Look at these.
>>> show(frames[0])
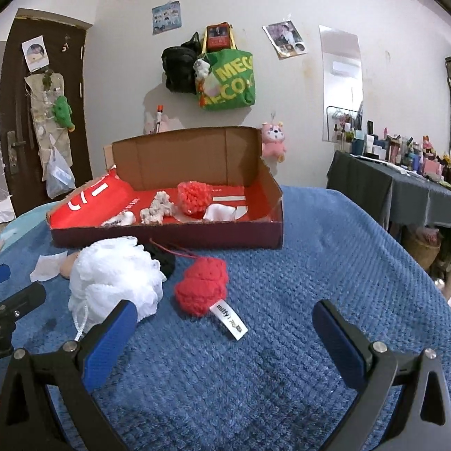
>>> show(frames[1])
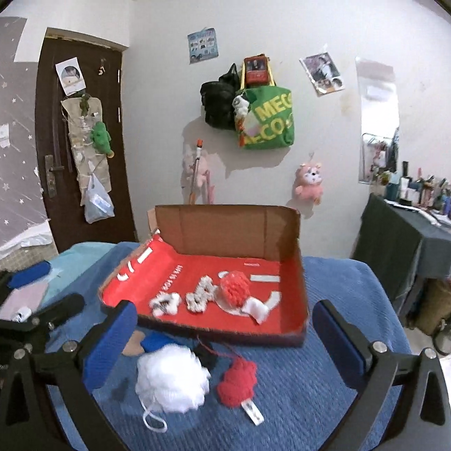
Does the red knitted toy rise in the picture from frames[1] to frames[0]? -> Yes
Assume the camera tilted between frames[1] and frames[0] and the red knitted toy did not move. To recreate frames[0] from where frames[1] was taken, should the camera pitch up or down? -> Down
